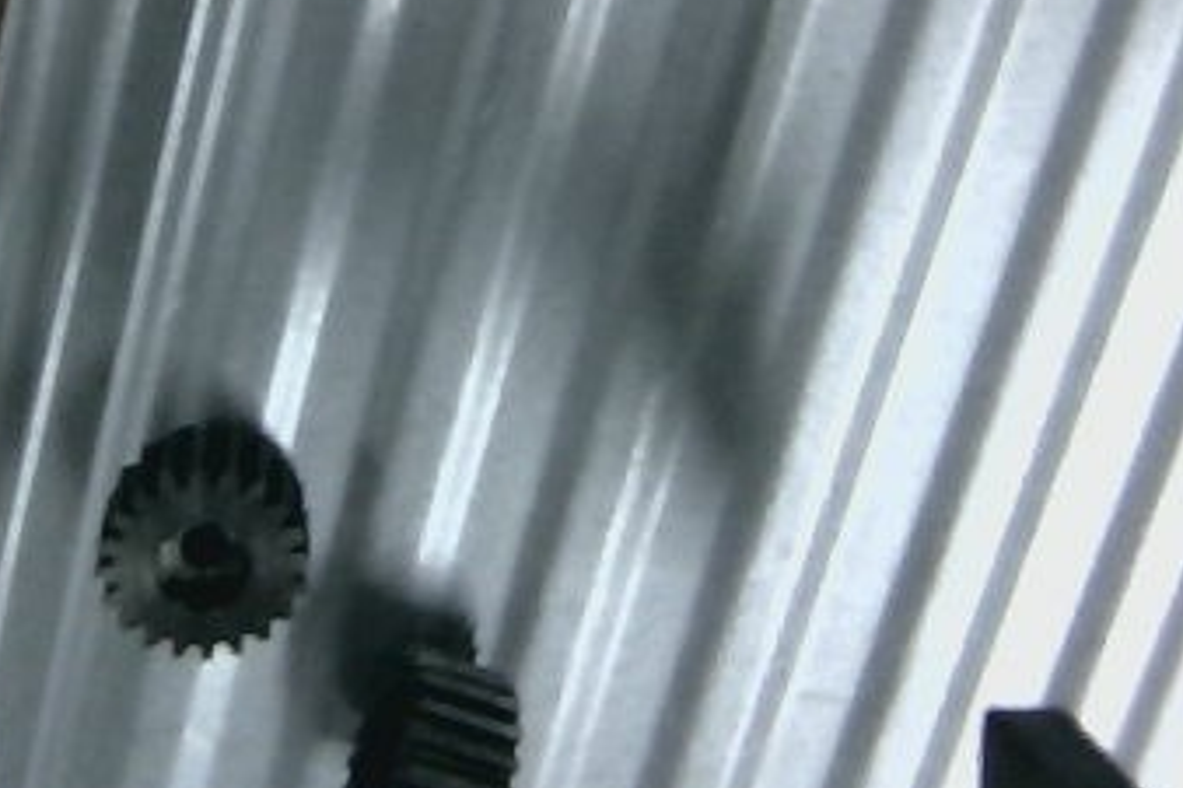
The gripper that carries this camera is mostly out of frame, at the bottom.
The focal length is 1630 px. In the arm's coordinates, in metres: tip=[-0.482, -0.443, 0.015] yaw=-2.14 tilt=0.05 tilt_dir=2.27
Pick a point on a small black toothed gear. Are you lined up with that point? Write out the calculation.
Small black toothed gear: at (201, 537)
Where the gripper would land: (471, 735)
Offset right in the picture ~ -0.027 m
Offset up in the picture ~ 0.018 m
Picture right, in the arm's axes = (cos(yaw), sin(yaw)) = (cos(-2.14), sin(-2.14)) = (-0.539, -0.842)
Picture up, in the arm's axes = (-sin(yaw), cos(yaw)) = (0.842, -0.539)
Move = offset right * picture right + offset up * picture up = -0.027 * (-0.539, -0.842) + 0.018 * (0.842, -0.539) = (0.030, 0.013) m
Goal = tip + move = (-0.482, -0.443) + (0.030, 0.013) = (-0.452, -0.430) m
Distance to move = sqrt(0.030**2 + 0.013**2) = 0.033 m
Lined up (within 0.02 m)? 0.033 >= 0.02, so no
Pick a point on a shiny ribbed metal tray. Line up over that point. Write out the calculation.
Shiny ribbed metal tray: at (740, 26)
Where the gripper would land: (471, 735)
Offset right in the picture ~ 0.028 m
Offset up in the picture ~ 0.069 m
Picture right, in the arm's axes = (cos(yaw), sin(yaw)) = (cos(-2.14), sin(-2.14)) = (-0.539, -0.842)
Picture up, in the arm's axes = (-sin(yaw), cos(yaw)) = (0.842, -0.539)
Move = offset right * picture right + offset up * picture up = 0.028 * (-0.539, -0.842) + 0.069 * (0.842, -0.539) = (0.043, -0.061) m
Goal = tip + move = (-0.482, -0.443) + (0.043, -0.061) = (-0.439, -0.504) m
Distance to move = sqrt(0.043**2 + (-0.061)**2) = 0.075 m
Lined up before moving (within 0.02 m)? 0.075 >= 0.02, so no
